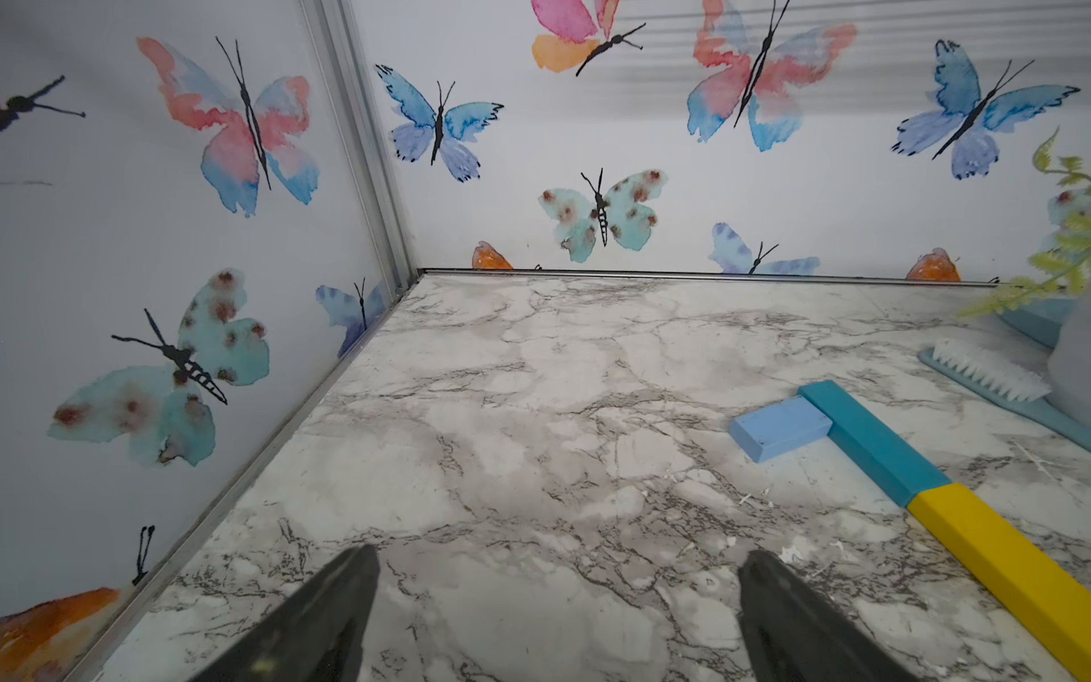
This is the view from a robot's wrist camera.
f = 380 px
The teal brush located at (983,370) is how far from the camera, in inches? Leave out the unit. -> 11.8
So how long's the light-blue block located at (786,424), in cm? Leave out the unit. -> 6.5
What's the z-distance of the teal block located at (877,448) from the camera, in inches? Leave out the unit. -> 9.7
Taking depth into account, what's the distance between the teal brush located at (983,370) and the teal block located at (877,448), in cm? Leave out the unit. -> 14.7
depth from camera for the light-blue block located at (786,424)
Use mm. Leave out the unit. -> 263
